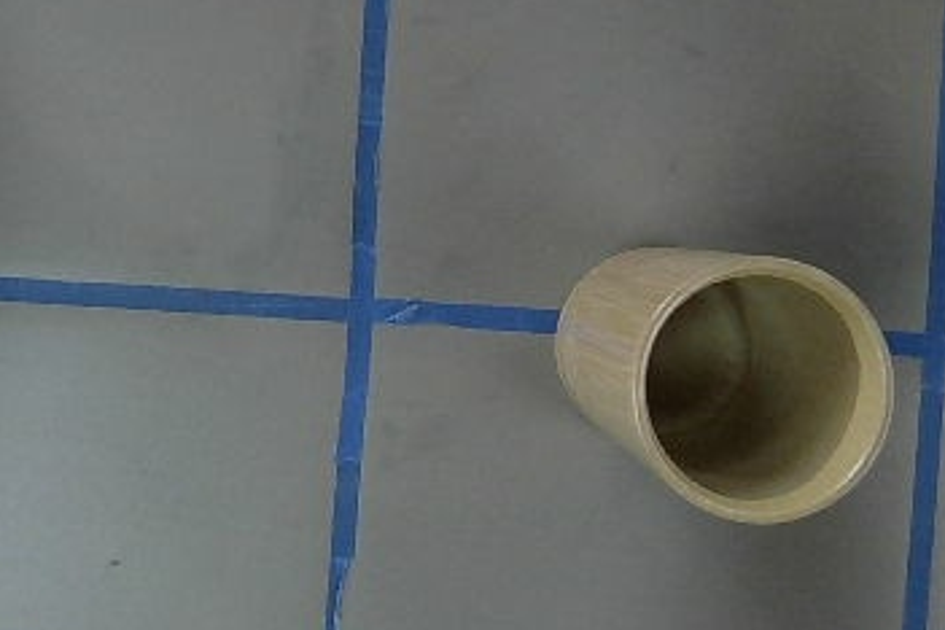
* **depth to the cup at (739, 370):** 19.6 inches.
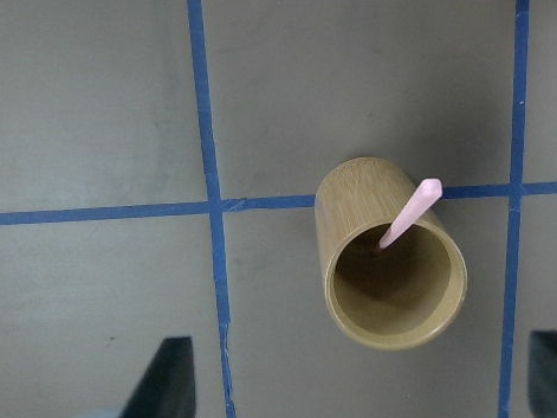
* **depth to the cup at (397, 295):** 14.4 inches.
